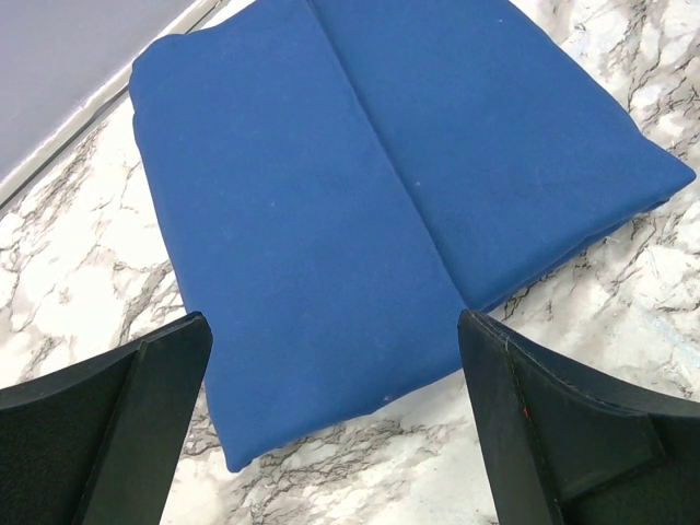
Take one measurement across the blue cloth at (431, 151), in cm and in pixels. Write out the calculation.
True size ≈ 27.3 cm
Endpoints: (174, 265), (593, 81)
Size in the image = √((593 - 174)² + (265 - 81)²) = 458 px
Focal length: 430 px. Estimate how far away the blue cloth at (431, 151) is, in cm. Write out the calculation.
Depth = focal length · true size / size in the image = 430 · 27.3 / 458 = 25.6 cm
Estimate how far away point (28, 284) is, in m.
0.396
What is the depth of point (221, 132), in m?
0.280
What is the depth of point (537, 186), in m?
0.222
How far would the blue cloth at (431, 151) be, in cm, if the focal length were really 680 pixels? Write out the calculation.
Depth = focal length · true size / size in the image = 680 · 27.3 / 458 = 40.5 cm
